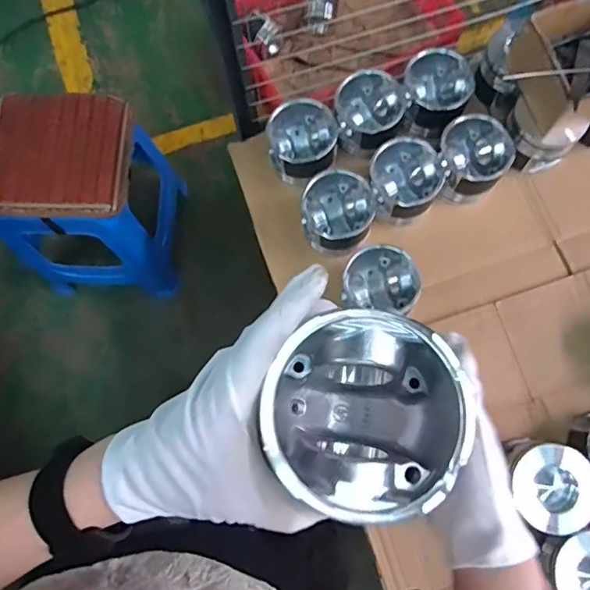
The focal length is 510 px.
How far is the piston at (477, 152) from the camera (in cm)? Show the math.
Edges: (471, 113), (471, 201)
Physical span: about 14.4 cm
Apparent span = 201 - 113 = 88 px
Depth = focal length * physical span / apparent span = 510 * 14.4 / 88 = 83.5 cm
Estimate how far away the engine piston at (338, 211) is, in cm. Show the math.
Edges: (337, 169), (337, 255)
Physical span: about 13.8 cm
Apparent span = 255 - 169 = 86 px
Depth = focal length * physical span / apparent span = 510 * 13.8 / 86 = 81.8 cm
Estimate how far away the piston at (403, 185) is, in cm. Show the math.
Edges: (406, 136), (406, 223)
Physical span: about 14.4 cm
Apparent span = 223 - 136 = 87 px
Depth = focal length * physical span / apparent span = 510 * 14.4 / 87 = 84.4 cm
